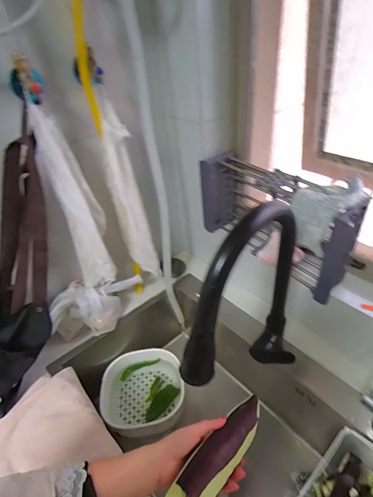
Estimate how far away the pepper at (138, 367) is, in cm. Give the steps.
Opposite edges: (120, 381), (158, 359)
Real span ≈ 12.0 cm
Span in pixels = √((158 − 120)² + (381 − 359)²) = 44 px
Focal length ≈ 290 px
Depth = focal length × real span / span in pixels = 290 × 12.0 / 44 = 79.1 cm
